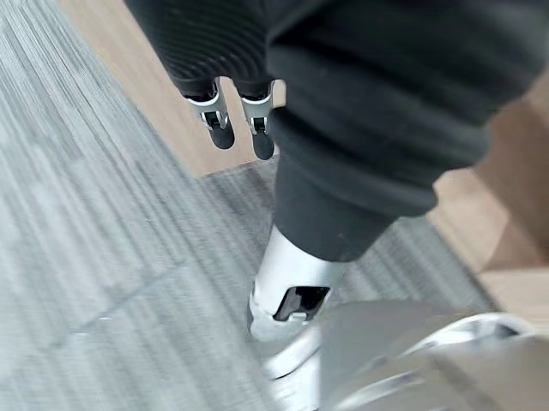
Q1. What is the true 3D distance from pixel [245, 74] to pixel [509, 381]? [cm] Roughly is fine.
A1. 14cm

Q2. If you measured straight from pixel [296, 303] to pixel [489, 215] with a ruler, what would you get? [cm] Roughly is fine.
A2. 64cm

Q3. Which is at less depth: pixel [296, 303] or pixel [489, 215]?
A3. pixel [296, 303]

